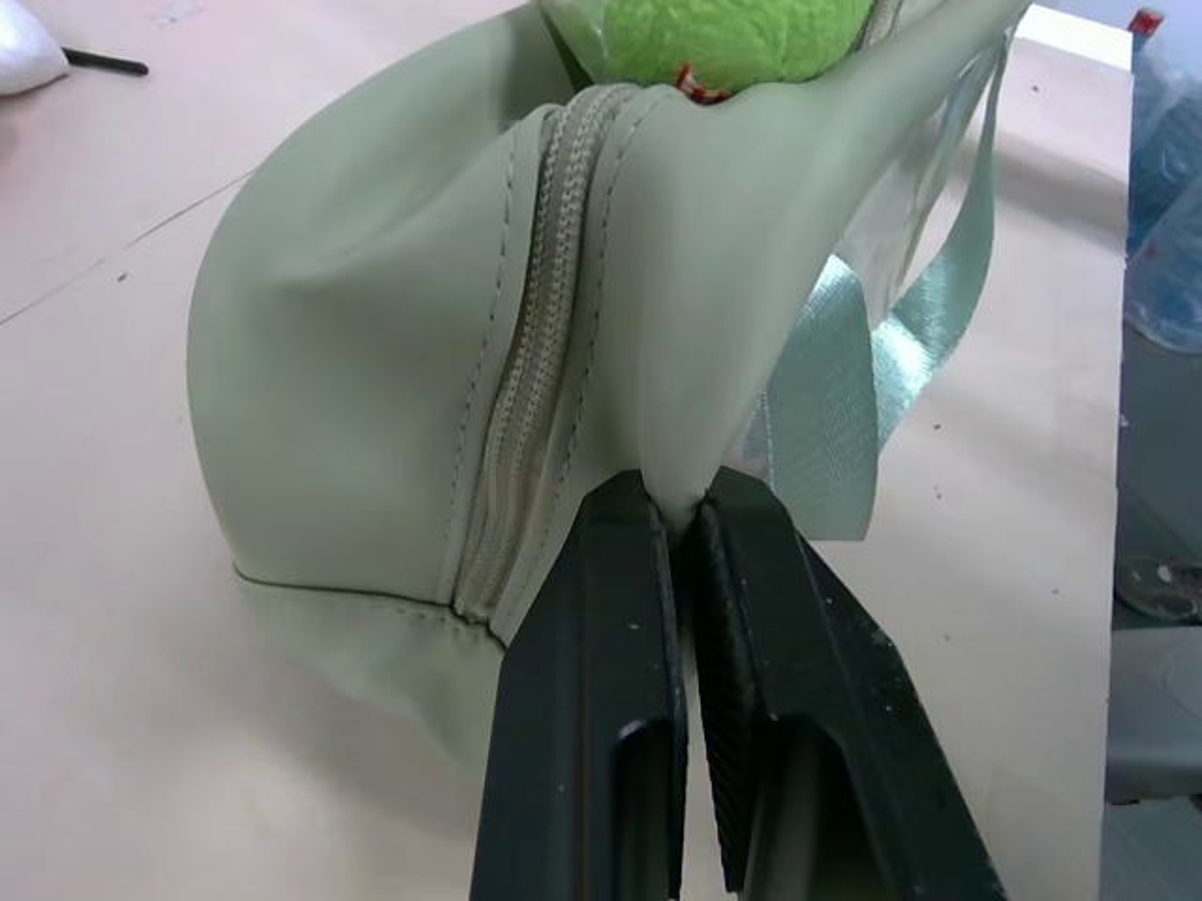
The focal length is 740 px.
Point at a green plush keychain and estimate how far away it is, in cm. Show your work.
Position in the image: (737, 45)
Endpoints: (570, 46), (853, 46)
Size in the image = 853 - 570 = 283 px
True size ≈ 4.1 cm
Distance = focal length · true size / size in the image = 740 · 4.1 / 283 = 10.7 cm
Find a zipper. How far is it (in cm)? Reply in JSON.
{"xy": [573, 130], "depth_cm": 9.5}
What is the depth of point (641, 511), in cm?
8.0
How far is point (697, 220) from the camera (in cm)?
8.8
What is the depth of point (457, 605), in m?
0.124
